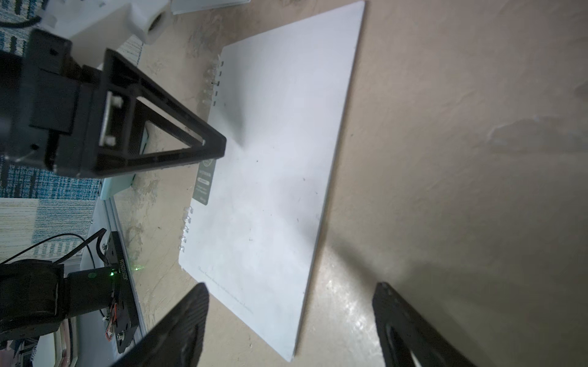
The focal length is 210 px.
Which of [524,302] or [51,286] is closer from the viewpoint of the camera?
[524,302]

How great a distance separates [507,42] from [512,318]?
10.4 centimetres

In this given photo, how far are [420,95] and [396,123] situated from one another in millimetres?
16

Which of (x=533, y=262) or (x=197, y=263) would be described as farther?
(x=197, y=263)

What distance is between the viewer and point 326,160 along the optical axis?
0.133 m

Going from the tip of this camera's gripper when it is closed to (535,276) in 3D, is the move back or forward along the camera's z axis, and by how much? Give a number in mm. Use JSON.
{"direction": "back", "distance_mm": 19}

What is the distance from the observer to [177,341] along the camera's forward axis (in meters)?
0.071

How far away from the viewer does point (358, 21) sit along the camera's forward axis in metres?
0.128

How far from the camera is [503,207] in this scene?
0.272 feet

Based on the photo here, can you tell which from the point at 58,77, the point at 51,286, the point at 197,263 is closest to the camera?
the point at 58,77

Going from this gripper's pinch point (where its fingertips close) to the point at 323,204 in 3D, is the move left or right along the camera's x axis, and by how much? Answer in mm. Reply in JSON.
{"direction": "right", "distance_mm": 20}

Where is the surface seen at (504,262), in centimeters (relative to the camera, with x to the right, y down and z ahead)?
(8.4, 3.0, 8.1)

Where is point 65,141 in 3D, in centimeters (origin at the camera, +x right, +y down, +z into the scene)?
(-11.3, -1.9, 10.3)

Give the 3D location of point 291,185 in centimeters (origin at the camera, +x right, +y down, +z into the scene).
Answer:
(0.1, 0.2, 14.9)

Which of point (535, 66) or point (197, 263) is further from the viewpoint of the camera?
point (197, 263)

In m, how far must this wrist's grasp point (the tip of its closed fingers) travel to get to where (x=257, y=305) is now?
0.081

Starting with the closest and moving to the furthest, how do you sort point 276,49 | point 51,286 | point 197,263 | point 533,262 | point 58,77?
point 533,262, point 58,77, point 276,49, point 197,263, point 51,286

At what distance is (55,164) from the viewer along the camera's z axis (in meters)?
0.102

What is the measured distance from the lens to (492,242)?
0.084 m

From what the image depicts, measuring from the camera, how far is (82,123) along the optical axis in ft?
0.350

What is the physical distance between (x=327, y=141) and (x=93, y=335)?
0.629 metres

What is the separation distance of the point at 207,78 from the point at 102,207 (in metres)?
0.487

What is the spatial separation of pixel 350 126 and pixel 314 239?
70 mm

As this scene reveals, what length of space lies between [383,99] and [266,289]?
14.4 centimetres

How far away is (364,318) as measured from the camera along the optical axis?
4.39 inches

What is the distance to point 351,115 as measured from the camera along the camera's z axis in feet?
0.413

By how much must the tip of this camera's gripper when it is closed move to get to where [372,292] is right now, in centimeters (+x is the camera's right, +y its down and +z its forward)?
(4.3, 0.5, 1.5)
